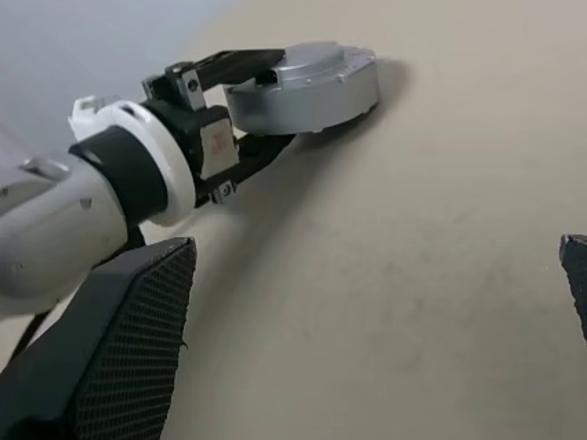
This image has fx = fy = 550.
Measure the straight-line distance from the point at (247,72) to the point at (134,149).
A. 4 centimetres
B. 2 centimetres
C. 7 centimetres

C. 7 centimetres

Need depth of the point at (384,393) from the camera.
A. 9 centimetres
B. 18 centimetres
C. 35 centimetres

B. 18 centimetres

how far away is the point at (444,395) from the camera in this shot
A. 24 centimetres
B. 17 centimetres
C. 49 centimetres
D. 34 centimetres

B. 17 centimetres

